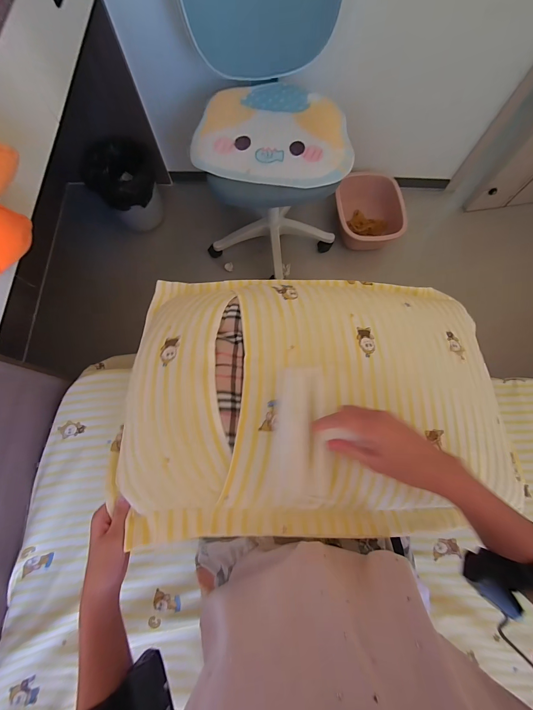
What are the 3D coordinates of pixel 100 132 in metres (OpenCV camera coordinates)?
(-0.580, -0.779, 0.990)

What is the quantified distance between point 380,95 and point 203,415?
1630mm

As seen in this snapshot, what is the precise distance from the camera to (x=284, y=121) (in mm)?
827

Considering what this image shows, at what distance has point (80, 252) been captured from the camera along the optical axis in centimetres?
118.5

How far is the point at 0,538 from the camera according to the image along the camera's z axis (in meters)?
0.463

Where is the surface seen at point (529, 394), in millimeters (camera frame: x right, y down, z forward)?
(563, 85, 580)

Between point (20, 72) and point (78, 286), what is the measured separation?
81.7 cm

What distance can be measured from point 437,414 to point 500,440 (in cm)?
12.5

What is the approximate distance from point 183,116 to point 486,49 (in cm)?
110.7

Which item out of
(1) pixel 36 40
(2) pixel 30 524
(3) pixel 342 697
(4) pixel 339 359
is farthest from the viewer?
(1) pixel 36 40

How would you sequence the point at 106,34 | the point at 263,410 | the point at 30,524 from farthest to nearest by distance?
the point at 106,34 → the point at 30,524 → the point at 263,410

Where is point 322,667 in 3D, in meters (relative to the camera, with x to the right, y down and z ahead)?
(0.041, 0.228, 0.195)

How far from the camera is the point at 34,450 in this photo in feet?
1.733

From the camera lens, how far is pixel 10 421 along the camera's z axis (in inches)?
19.04

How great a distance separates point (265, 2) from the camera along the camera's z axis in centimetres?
78.7

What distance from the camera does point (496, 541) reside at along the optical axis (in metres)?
0.289

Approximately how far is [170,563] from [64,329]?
109.0cm

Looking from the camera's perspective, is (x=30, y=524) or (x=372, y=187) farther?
(x=372, y=187)

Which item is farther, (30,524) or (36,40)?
(36,40)

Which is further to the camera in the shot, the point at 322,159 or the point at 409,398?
the point at 322,159

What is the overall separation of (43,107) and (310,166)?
61.9 cm

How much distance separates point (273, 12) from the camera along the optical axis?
0.802 m

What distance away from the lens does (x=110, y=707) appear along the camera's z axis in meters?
0.282
